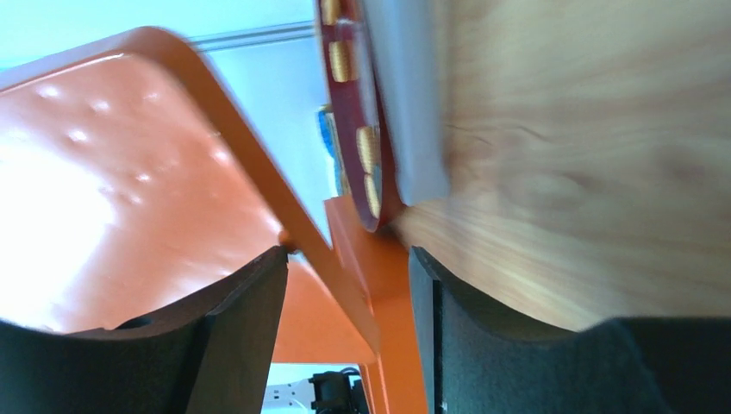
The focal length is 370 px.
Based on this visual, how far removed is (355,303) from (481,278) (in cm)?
6.8

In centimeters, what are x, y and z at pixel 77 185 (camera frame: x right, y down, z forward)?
(-10.5, -0.7, 13.5)

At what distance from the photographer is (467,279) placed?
215 mm

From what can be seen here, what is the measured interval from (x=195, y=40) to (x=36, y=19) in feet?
0.924

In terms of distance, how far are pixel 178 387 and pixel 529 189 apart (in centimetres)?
12.7

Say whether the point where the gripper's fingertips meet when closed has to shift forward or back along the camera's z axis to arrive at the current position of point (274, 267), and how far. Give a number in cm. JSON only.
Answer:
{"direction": "back", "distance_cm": 2.3}

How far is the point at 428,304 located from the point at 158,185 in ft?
0.347

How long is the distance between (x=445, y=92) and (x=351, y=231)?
0.239 meters

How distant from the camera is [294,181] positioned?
3.097ft

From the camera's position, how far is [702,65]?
73 mm

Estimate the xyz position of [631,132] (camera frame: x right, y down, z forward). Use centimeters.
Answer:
(6.7, -1.8, 9.1)

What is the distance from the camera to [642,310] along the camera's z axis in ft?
0.320

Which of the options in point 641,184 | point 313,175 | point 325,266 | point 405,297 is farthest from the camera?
point 313,175

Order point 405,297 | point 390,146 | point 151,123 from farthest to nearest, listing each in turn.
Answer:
point 405,297
point 390,146
point 151,123

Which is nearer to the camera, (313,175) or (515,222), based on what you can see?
(515,222)

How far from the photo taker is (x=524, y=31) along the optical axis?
0.412 ft

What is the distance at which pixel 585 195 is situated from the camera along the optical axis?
0.111 meters

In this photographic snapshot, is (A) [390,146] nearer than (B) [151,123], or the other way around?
(B) [151,123]

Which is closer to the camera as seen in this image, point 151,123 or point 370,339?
point 151,123

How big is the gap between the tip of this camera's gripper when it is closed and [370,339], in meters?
0.082

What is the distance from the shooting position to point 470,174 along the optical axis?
0.188 meters

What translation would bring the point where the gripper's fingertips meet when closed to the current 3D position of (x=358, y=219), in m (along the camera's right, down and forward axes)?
(0.001, -0.002, 0.298)

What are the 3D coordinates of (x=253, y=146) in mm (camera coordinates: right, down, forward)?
(-41, -22, 140)

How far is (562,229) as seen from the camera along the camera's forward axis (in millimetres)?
124

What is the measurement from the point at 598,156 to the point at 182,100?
0.125 metres

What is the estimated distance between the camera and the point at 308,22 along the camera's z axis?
2.904 ft

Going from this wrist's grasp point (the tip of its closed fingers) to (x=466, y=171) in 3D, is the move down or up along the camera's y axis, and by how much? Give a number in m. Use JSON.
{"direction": "up", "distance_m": 0.037}
